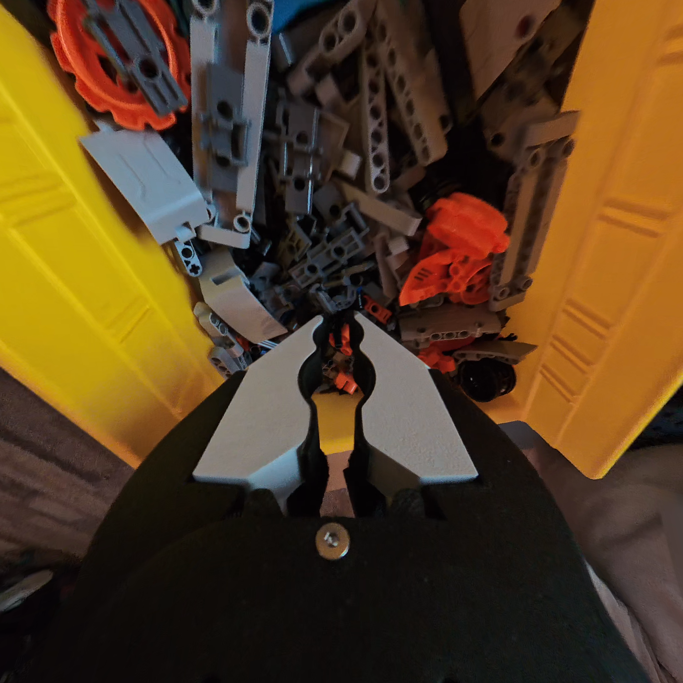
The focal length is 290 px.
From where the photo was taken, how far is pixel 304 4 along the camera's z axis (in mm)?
94

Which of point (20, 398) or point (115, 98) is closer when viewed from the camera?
point (115, 98)

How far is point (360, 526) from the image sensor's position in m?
0.052

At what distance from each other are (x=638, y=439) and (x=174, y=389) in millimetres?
438

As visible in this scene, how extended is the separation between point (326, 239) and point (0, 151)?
0.104 metres

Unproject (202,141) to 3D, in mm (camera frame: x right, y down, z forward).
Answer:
(-51, -73, 105)

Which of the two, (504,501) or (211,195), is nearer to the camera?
(504,501)

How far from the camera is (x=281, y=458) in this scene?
0.222ft

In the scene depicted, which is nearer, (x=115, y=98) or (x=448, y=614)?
(x=448, y=614)

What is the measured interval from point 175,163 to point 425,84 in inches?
3.83

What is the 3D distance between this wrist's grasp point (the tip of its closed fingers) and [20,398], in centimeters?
166.1

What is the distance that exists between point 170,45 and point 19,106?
0.159 feet

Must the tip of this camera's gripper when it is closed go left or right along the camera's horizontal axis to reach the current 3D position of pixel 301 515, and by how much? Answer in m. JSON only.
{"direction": "left", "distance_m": 0.026}

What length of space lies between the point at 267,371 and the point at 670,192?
145 mm

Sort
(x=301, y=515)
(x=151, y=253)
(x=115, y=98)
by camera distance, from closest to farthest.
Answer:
(x=115, y=98) < (x=151, y=253) < (x=301, y=515)

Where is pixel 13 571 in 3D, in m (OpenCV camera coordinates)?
(-2.390, 1.677, 2.089)

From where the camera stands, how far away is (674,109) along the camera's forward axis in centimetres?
8.8

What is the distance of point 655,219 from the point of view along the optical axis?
10.0cm

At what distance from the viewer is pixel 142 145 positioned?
106 mm

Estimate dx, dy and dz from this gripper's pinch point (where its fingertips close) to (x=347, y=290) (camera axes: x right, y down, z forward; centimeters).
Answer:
(0.4, -1.4, 0.4)

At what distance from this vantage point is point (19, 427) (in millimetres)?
1259

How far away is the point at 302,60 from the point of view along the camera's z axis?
103 millimetres

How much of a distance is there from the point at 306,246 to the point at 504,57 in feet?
0.318

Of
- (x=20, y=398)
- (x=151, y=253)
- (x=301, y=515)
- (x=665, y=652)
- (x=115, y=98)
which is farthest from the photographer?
(x=20, y=398)

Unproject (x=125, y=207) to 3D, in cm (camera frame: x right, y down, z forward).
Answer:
(-8.9, -5.5, 11.7)

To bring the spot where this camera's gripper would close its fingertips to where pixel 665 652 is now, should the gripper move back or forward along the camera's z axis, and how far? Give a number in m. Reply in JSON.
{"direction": "forward", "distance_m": 0.068}

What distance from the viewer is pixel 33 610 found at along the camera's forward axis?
1.905m
